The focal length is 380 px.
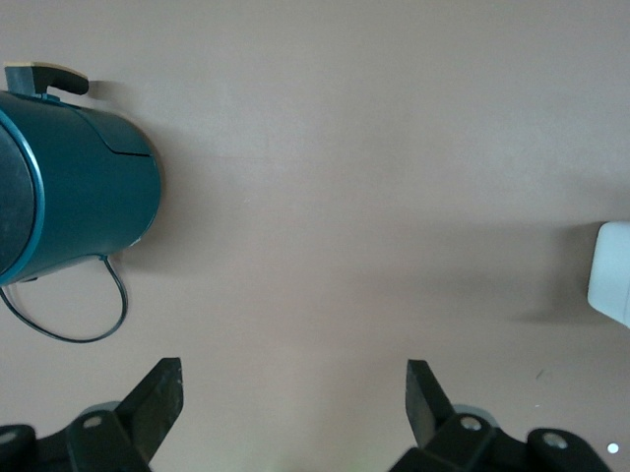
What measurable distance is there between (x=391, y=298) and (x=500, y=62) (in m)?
0.397

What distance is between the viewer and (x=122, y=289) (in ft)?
2.125

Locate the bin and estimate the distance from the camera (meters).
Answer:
[611, 279], 0.546 meters

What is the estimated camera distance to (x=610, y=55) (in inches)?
21.81

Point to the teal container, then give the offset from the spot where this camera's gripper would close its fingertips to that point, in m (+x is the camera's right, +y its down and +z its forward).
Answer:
[74,203], offset (-0.261, -0.104, 0.258)

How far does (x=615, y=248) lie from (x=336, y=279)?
0.411m

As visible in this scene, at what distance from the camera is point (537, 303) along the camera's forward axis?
619 mm

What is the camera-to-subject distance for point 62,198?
0.402 m

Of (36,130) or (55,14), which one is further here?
(55,14)

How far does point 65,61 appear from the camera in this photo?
595 mm

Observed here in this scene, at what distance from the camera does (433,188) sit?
598 millimetres

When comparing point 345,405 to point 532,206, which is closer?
point 532,206

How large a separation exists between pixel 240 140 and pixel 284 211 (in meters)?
0.133

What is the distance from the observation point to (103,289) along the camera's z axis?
0.654 m

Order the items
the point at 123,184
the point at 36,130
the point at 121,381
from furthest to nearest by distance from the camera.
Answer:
the point at 121,381, the point at 123,184, the point at 36,130

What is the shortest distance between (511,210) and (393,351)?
298mm

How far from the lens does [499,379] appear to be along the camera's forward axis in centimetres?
64.4

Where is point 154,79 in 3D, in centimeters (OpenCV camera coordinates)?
(-25.6, -25.2, 59.2)

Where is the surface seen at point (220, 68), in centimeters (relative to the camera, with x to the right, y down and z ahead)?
(-15.0, -26.5, 58.5)
